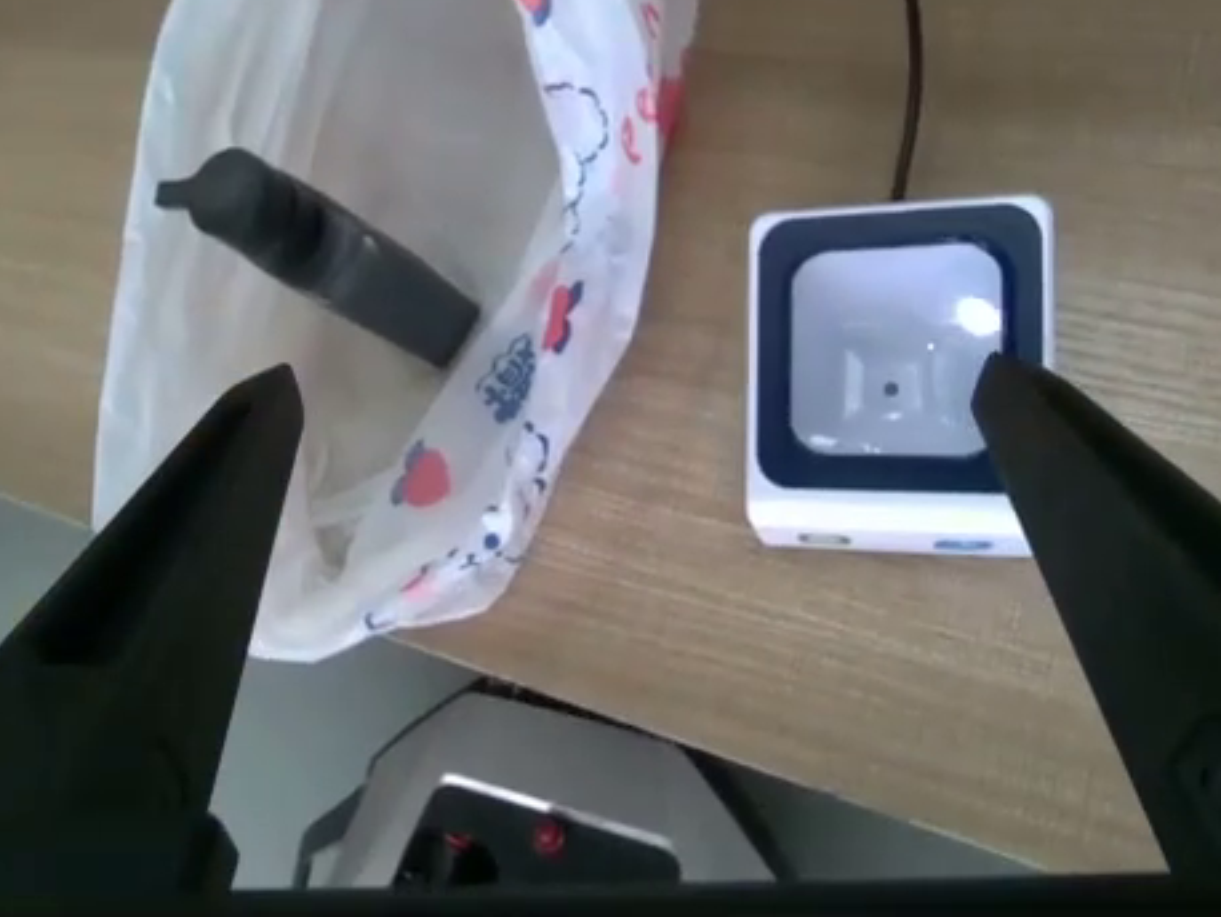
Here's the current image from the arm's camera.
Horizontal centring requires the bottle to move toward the right.
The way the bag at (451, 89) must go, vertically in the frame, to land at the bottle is down.
